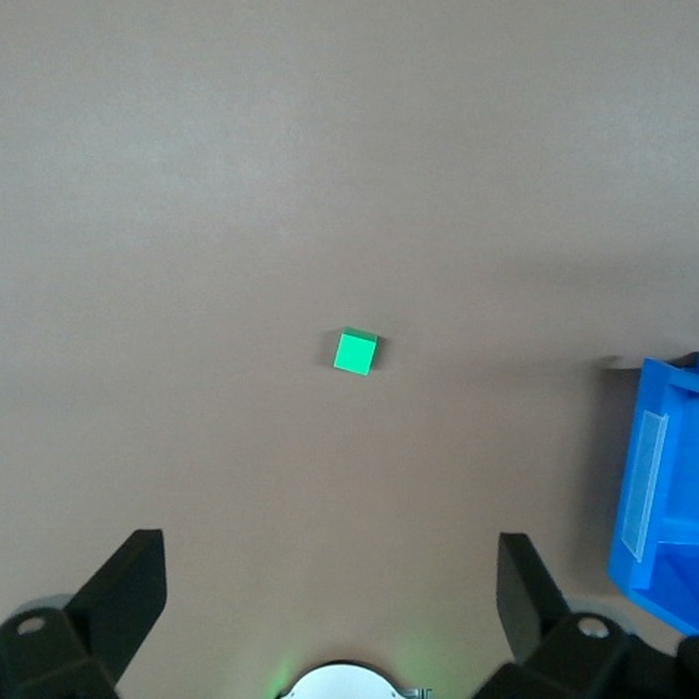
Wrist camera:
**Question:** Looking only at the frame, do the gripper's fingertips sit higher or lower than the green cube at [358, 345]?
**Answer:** In the frame, the gripper's fingertips appear lower than the green cube at [358, 345].

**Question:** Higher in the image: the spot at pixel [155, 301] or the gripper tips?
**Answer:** In the image, the spot at pixel [155, 301] appears higher than the gripper tips.

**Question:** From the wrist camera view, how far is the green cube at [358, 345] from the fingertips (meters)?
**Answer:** The gap from the gripper tips to the green cube at [358, 345] is around 0.398 meters.

